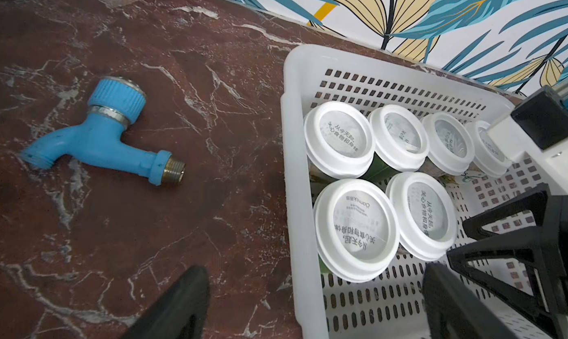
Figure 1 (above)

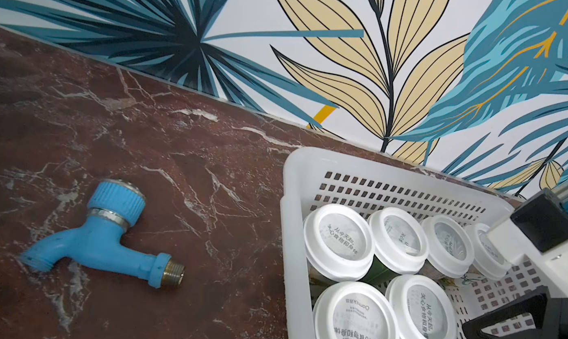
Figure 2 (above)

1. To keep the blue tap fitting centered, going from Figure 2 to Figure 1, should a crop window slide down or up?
up
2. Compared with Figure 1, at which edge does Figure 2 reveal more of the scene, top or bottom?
top
